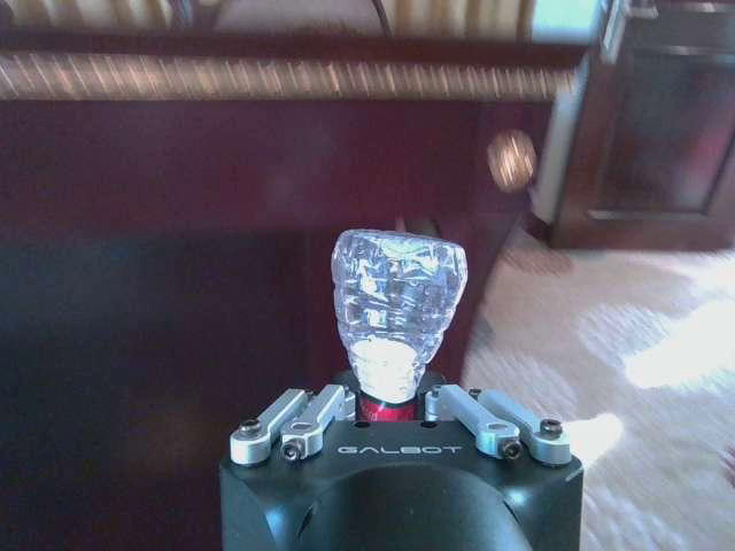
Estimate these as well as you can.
**Tell me the distance between the spot at [358, 216] and the spot at [590, 324]. Answer in inches. Format: JSON**
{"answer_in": 52.0}

**Length of the straight line joining the spot at [659, 168] and the spot at [294, 181]? Answer in inches. Format: JSON**
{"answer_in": 77.7}

**Which one is closer to the lens, the spot at [659, 168] or the spot at [590, 324], in this image? Format: JSON**
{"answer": "spot at [590, 324]"}

**Which sits closer to the camera, the spot at [600, 138] or the spot at [493, 229], in this frame? Format: JSON**
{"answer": "spot at [493, 229]"}

